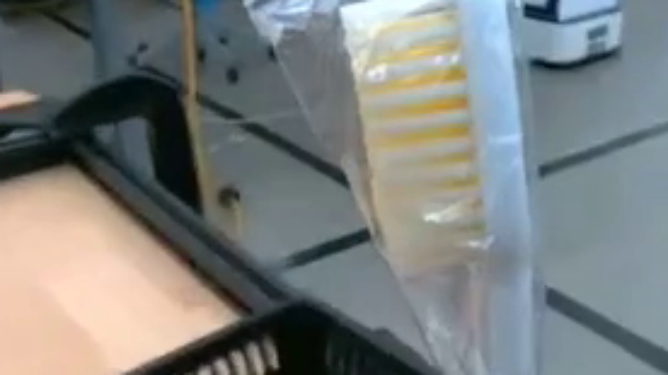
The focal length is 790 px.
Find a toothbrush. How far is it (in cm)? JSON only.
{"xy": [424, 35], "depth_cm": 9.6}
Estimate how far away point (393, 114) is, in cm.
9.7
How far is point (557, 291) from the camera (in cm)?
196.2
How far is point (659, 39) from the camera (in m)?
3.91
